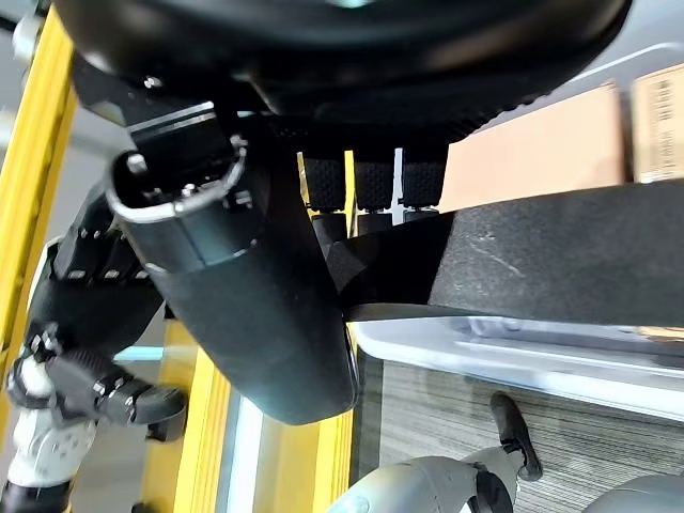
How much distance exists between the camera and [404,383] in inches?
37.52

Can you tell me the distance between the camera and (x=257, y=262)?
6.7 cm

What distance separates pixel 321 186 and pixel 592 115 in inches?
16.26

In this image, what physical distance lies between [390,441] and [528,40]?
1066 mm

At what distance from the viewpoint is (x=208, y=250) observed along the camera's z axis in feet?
0.202

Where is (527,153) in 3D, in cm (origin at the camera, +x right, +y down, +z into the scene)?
(24.5, -14.9, 42.8)

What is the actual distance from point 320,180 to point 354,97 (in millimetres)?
69

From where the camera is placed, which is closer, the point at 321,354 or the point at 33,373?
the point at 321,354

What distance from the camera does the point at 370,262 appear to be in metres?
0.095

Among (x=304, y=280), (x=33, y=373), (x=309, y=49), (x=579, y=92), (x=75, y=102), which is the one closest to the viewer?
(x=309, y=49)

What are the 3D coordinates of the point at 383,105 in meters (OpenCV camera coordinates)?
(0.008, -0.031, 0.063)

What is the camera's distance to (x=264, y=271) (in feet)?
0.227

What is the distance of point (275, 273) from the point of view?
71 mm

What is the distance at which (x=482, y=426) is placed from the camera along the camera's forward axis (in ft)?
2.533

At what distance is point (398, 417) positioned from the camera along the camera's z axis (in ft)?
3.113

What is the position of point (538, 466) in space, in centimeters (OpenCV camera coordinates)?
(41.2, 42.1, 67.7)

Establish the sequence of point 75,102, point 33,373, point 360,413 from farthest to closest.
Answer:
1. point 360,413
2. point 75,102
3. point 33,373

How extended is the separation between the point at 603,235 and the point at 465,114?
36 mm

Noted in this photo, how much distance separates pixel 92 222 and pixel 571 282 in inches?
9.84

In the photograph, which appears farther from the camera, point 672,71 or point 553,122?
point 553,122

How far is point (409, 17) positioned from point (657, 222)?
56 mm

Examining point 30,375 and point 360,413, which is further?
point 360,413

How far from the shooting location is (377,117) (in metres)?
0.067
